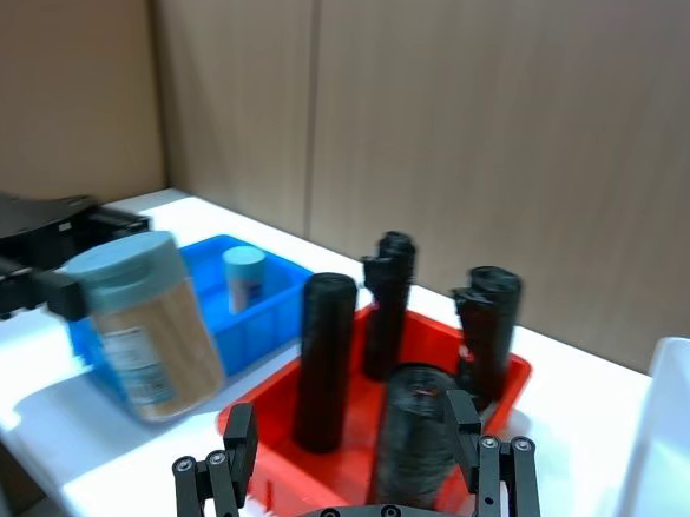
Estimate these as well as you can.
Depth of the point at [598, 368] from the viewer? 0.555 m.
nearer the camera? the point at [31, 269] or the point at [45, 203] The point at [31, 269].
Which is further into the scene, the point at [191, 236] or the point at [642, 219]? The point at [191, 236].
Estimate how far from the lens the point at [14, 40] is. 0.684 m.
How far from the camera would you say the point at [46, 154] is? 0.768 m.
